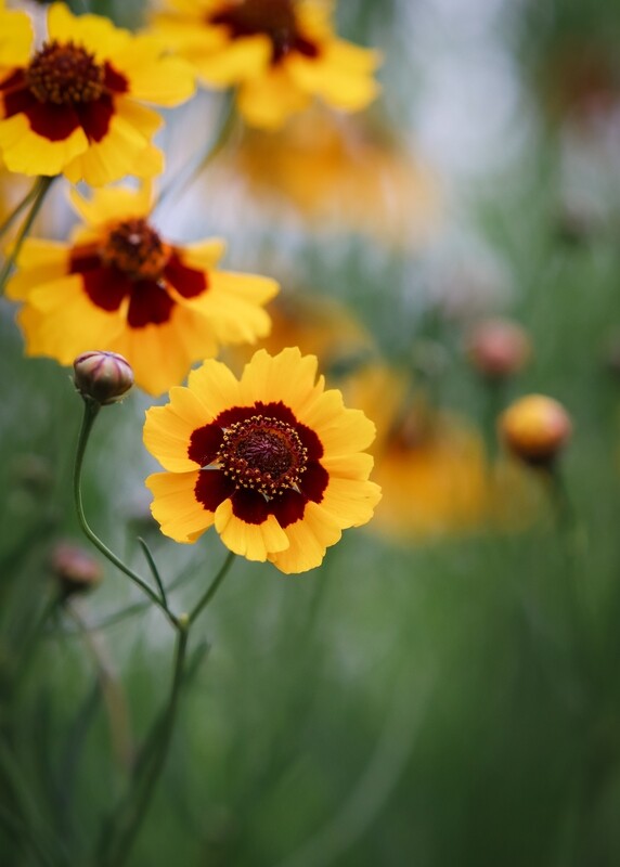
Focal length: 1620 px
farther item, the green stem at pixel (85, 525) vs the yellow flower at pixel (134, 294) ... the yellow flower
width across the flower disc florets at pixel (262, 455) ... 1.0 centimeters
the flower disc florets at pixel (262, 455) distance from lens ... 19.2 centimeters
the yellow flower at pixel (134, 294) real width ... 3.4 centimeters
